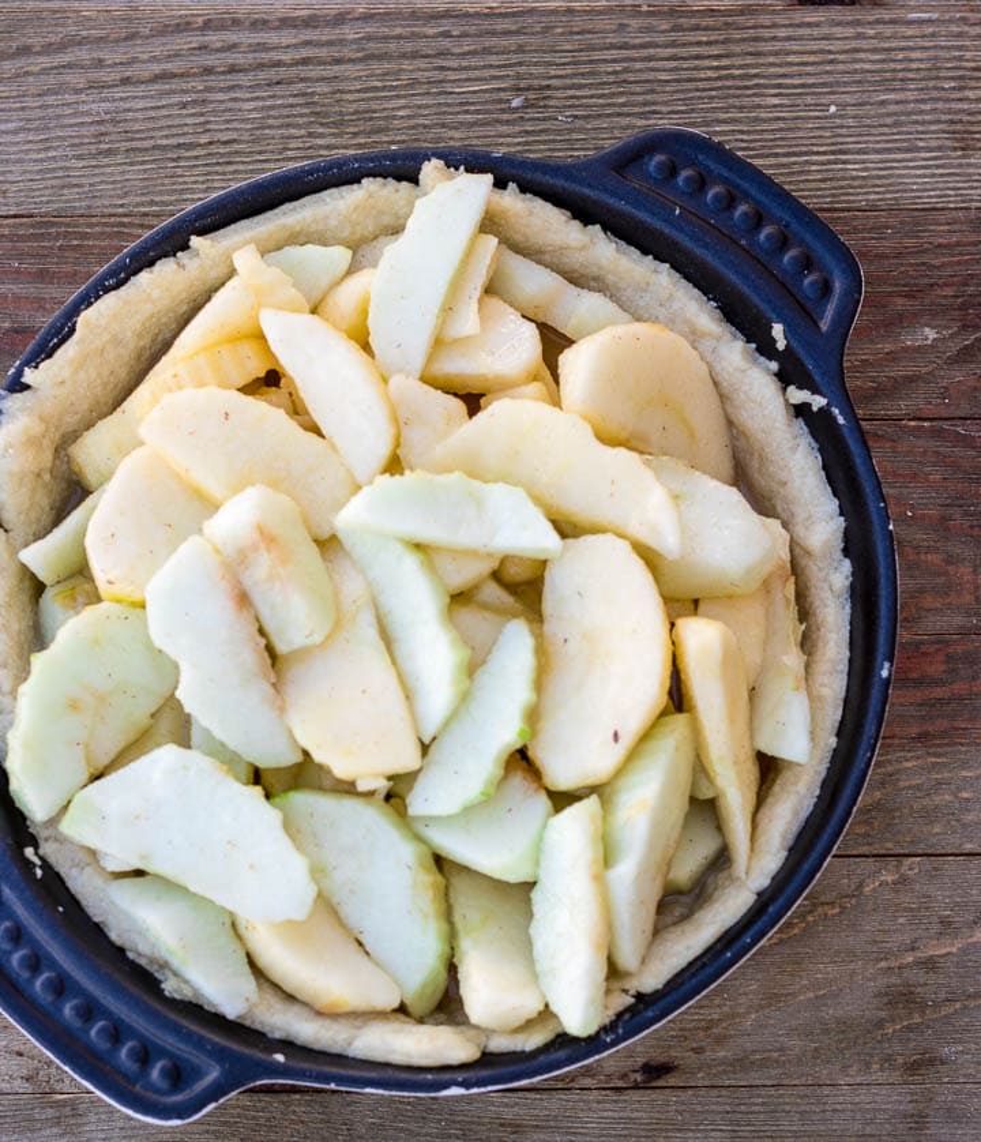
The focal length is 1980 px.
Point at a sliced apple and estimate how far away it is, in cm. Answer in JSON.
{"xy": [721, 727], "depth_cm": 52.7}
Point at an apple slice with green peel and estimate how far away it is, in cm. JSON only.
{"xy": [643, 831], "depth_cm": 51.4}
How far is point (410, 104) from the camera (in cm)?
63.1
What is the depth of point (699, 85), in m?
0.64
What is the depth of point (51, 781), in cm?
52.4
